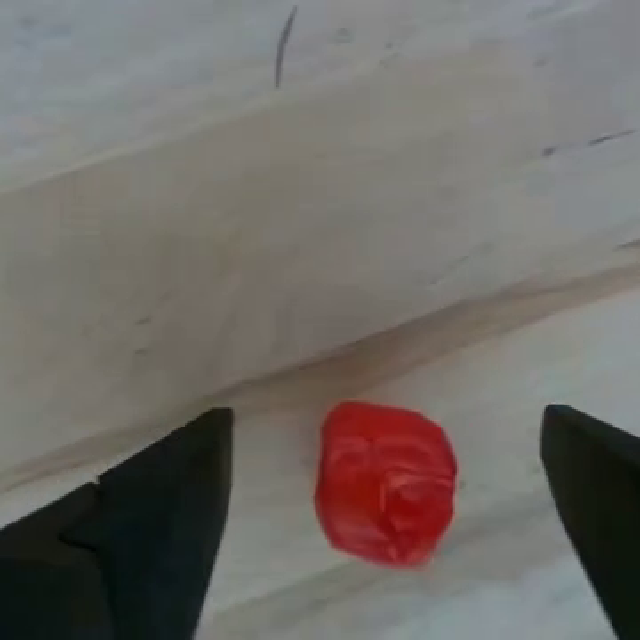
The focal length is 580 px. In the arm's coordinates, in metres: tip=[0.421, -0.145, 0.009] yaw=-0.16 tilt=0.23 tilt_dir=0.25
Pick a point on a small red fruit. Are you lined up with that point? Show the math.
Small red fruit: at (386, 480)
Spot straight below the gripper: (384, 426)
Gap right in the image ≈ -0.005 m
Gap up in the image ≈ -0.002 m
Image right, in the arm's axes = (cos(yaw), sin(yaw)) = (cos(-0.16), sin(-0.16)) = (0.987, -0.159)
Image up, in the arm's axes = (-sin(yaw), cos(yaw)) = (0.159, 0.987)
Move = gap right × image right + gap up × image up = -0.005 × (0.987, -0.159) + (-0.002) × (0.159, 0.987) = (-0.005, -0.001) m
Goal = tip + move = (0.421, -0.145) + (-0.005, -0.001) = (0.416, -0.146) m
Length of the move = √((-0.005)² + (-0.001)²) = 0.005 m
Lined up (within 0.02 m)? 0.005 < 0.02, so yes
